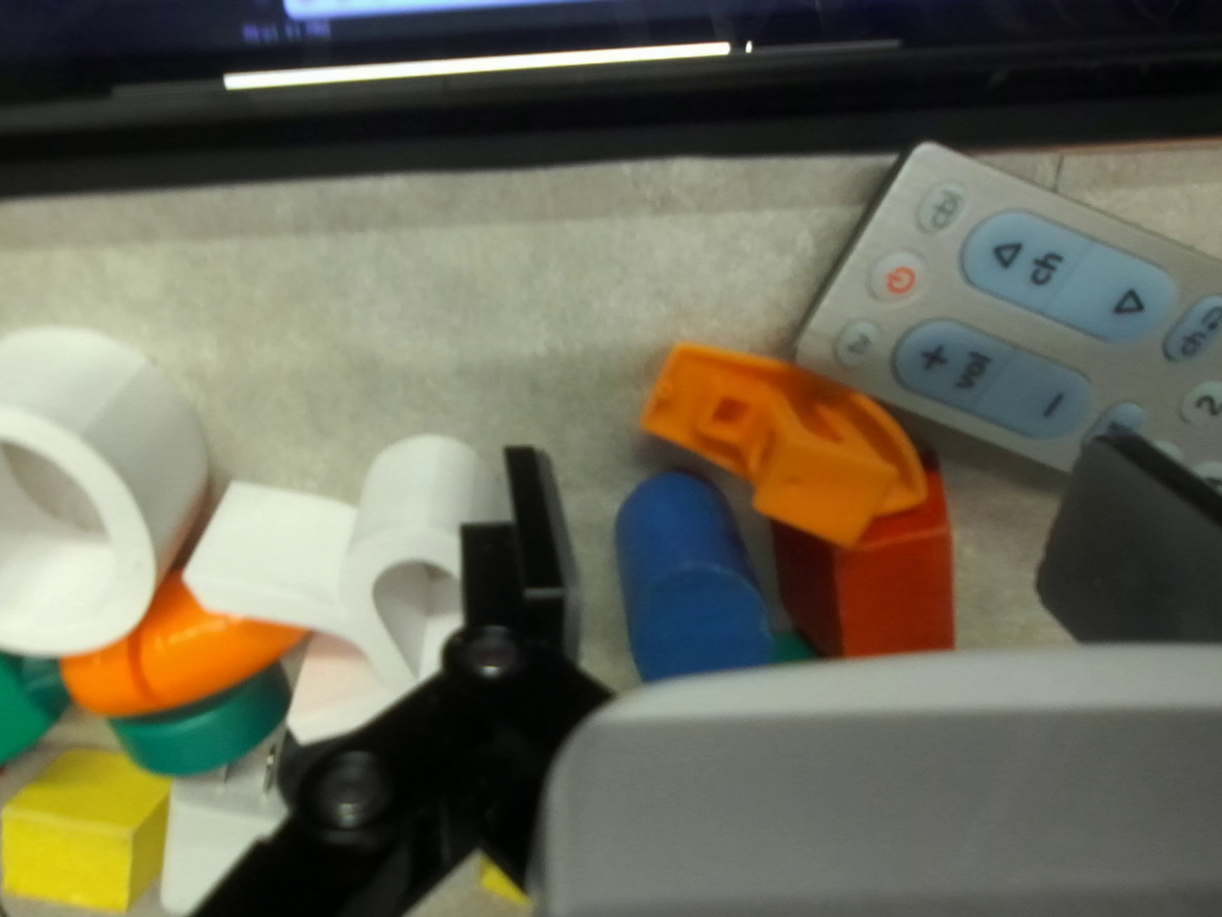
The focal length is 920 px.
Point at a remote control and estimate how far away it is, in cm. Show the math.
Pixel: (1051, 315)
Opposite edges: (1037, 460), (1133, 227)
Size in pixels = √((1133 − 1037)² + (460 − 227)²) = 252 px
Physical size ≈ 4.9 cm
Depth = focal length × physical size ÷ size in pixels = 920 × 4.9 ÷ 252 = 17.9 cm
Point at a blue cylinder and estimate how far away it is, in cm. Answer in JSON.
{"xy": [692, 582], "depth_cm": 19.1}
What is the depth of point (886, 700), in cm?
7.9
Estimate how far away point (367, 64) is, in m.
0.162
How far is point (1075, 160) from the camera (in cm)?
18.2
